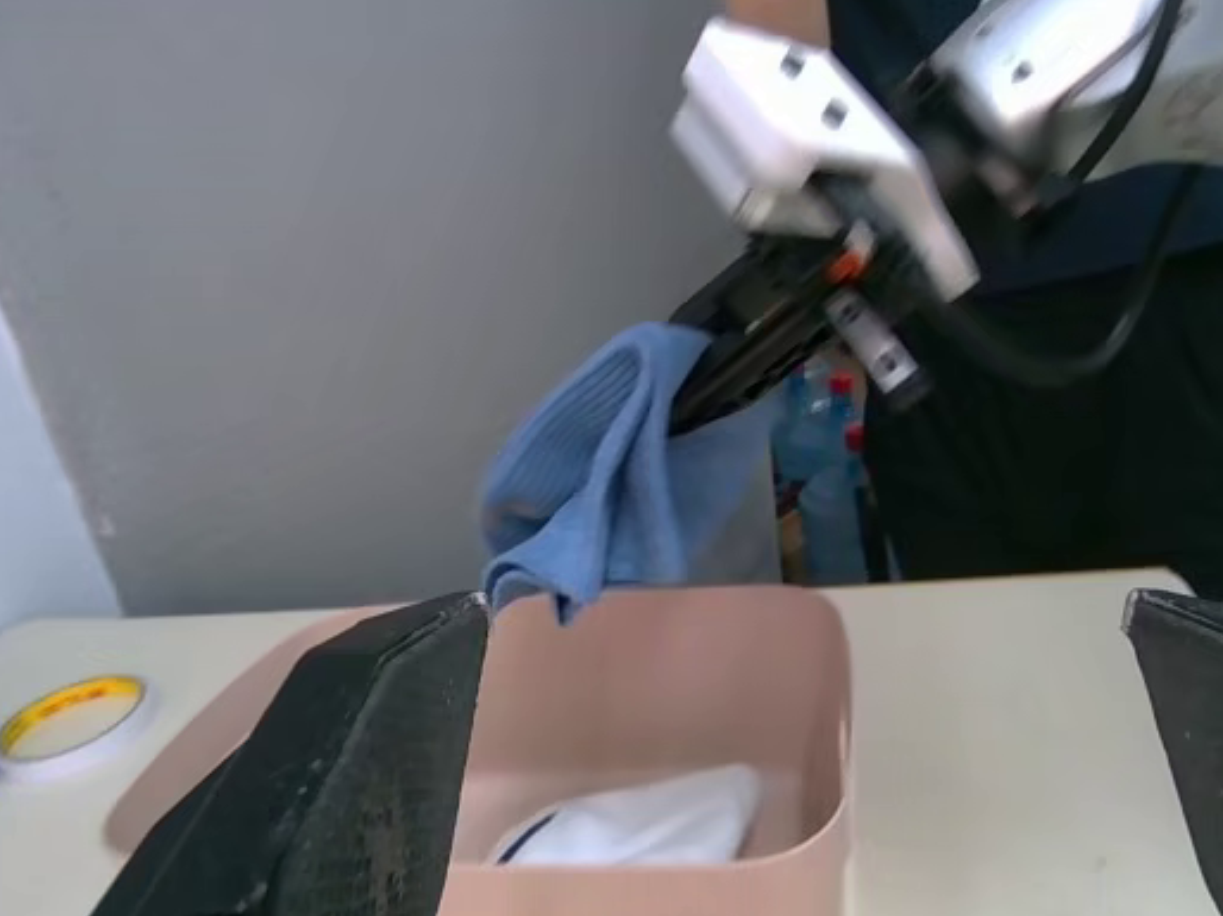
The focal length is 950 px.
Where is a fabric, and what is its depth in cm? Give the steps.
Location: (596, 500)
Opposite edges: (538, 411), (691, 564)
Apparent span = √((691 - 538)² + (564 - 411)²) = 216 px
Physical span ≈ 6.8 cm
Distance = focal length · physical span / apparent span = 950 · 6.8 / 216 = 29.9 cm
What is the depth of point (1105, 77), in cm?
24.8
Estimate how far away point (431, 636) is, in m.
0.08
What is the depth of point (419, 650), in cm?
7.9
